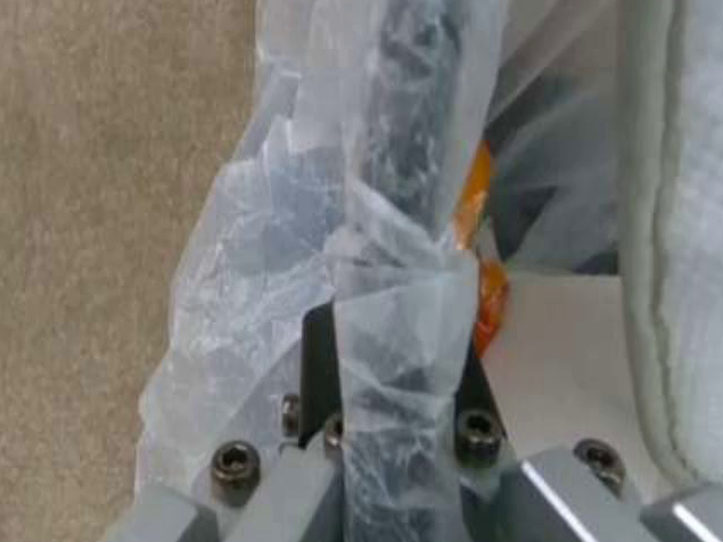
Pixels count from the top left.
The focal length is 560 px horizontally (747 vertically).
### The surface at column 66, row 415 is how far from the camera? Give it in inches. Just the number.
12.6

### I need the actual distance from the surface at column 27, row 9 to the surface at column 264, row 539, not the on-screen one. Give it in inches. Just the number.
15.8

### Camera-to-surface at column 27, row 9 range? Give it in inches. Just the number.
14.5

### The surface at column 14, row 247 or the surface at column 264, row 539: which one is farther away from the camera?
surface at column 14, row 247

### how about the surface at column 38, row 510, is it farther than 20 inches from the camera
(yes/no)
no

